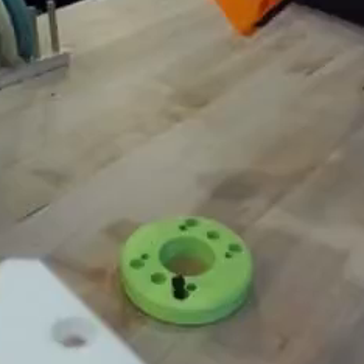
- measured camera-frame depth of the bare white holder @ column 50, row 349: 10.4 centimetres
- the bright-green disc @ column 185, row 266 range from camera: 39.4 centimetres
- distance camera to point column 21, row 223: 42.8 centimetres
